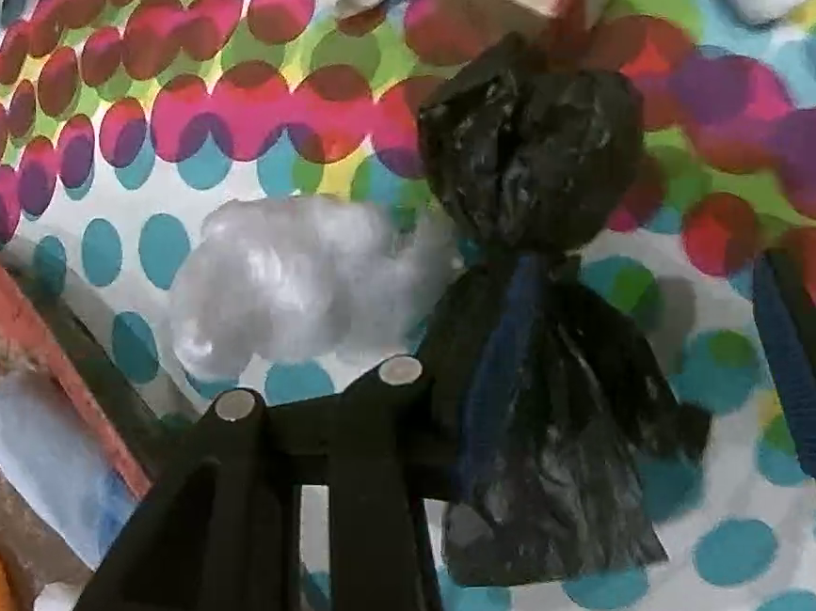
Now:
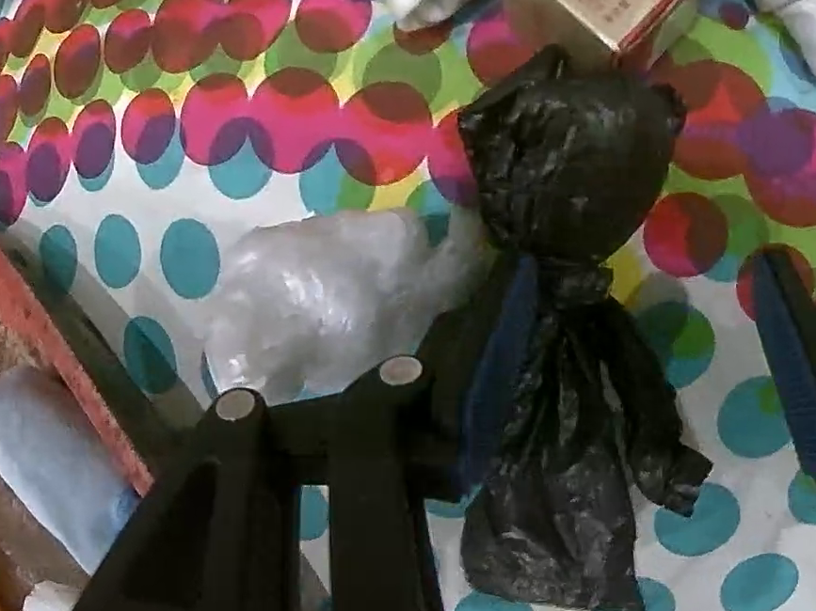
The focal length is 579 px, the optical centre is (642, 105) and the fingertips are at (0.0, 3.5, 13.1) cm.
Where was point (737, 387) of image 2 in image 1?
[688, 342]
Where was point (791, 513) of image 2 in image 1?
[759, 474]
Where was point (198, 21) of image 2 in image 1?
[162, 29]
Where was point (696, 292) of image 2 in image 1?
[637, 245]
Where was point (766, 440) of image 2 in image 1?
[725, 396]
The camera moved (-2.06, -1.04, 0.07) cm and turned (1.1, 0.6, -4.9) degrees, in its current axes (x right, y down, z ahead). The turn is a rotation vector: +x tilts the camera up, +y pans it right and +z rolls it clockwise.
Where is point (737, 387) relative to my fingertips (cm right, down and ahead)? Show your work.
In image 1: (688, 342)
Lens distortion: too large to triangulate
Depth ~ 14.3 cm
Right of the camera ~ 2.6 cm
Down from the camera ~ 7.7 cm
From the fingertips = (right, down, depth) - fingertips = (2.6, 7.7, 14.3) - (0.0, 3.5, 13.1) = (2.6, 4.2, 1.2) cm
Is that point where the fingertips would close? no
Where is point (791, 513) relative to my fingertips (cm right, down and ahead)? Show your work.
In image 1: (759, 474)
Lens distortion: too large to triangulate
Depth ~ 13.3 cm
Right of the camera ~ 4.3 cm
Down from the camera ~ 11.8 cm
From the fingertips = (right, down, depth) - fingertips = (4.3, 11.8, 13.3) - (0.0, 3.5, 13.1) = (4.3, 8.3, 0.2) cm
Is that point where the fingertips would close? no
